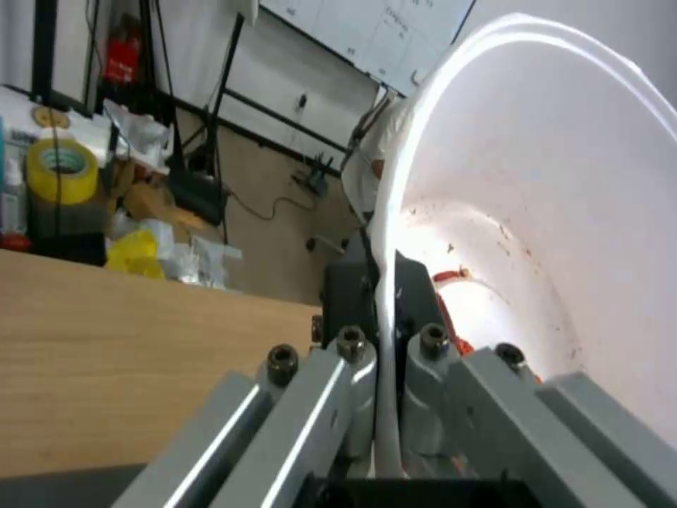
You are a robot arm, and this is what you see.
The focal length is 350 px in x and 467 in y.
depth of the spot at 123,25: 218.1 cm.
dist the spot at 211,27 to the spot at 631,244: 272.0 cm.
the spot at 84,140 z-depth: 95.4 cm.
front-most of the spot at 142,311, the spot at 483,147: The spot at 483,147.
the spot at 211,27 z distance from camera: 239.9 cm.
